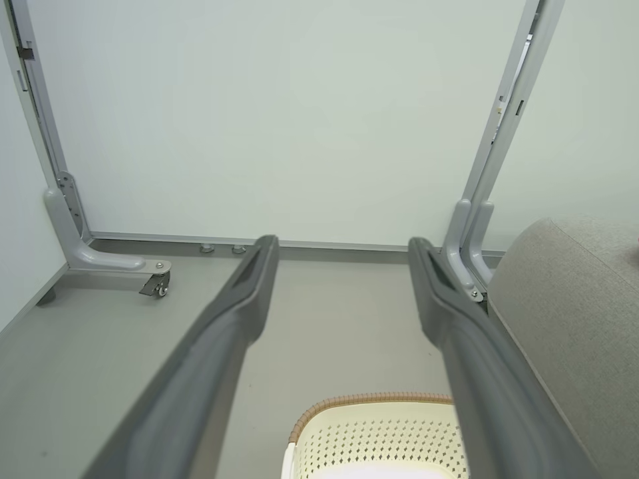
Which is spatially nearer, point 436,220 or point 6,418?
point 6,418

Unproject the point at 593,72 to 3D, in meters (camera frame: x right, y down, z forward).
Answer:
(0.621, -0.380, 0.681)

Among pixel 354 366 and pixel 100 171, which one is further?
pixel 100 171

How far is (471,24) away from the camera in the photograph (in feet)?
2.053

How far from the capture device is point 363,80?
2.208 feet

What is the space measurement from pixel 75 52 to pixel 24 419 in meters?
0.655

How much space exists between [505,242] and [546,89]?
419 millimetres

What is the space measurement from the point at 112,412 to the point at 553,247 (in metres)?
0.805

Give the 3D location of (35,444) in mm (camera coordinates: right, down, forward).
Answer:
(-437, 316, 499)

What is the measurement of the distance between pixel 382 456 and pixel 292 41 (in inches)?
29.35

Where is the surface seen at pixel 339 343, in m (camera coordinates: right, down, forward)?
(0.043, 0.224, 0.709)

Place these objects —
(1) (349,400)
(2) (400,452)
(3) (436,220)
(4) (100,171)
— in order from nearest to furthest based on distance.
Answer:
(1) (349,400), (2) (400,452), (4) (100,171), (3) (436,220)

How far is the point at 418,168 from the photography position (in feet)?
2.594

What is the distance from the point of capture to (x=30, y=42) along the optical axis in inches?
23.13

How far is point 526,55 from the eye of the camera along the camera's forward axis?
0.667 metres

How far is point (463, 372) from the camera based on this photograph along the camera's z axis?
64 millimetres

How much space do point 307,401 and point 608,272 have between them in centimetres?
53.1

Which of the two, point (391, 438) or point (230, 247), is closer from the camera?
point (391, 438)

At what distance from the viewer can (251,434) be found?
0.545 meters

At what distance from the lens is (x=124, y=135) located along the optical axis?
2.303 feet

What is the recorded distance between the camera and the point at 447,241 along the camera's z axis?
35.34 inches

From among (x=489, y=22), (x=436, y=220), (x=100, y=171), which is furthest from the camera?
(x=436, y=220)

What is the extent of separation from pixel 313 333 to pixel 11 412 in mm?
538
